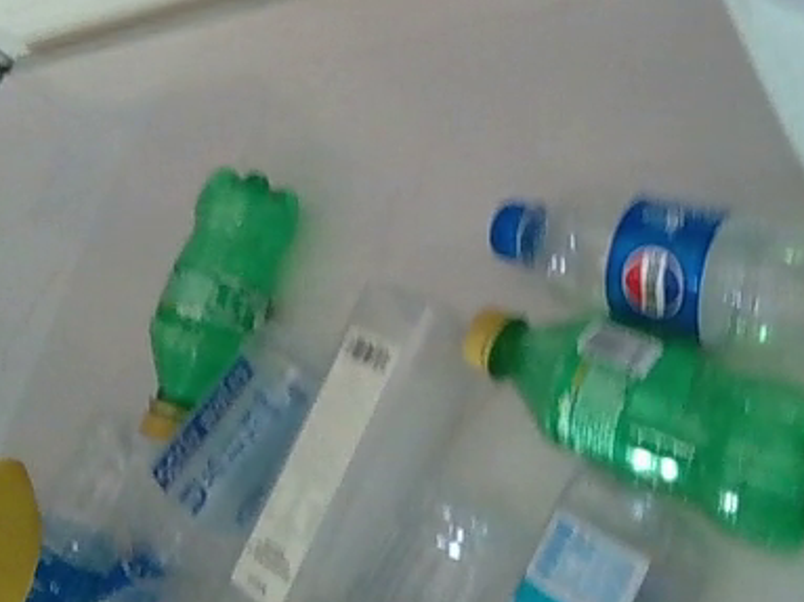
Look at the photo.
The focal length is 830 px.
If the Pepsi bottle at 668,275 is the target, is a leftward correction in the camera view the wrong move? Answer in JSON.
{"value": "yes"}
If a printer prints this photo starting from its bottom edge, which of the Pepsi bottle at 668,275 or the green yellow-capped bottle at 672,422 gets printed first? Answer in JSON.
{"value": "the green yellow-capped bottle"}
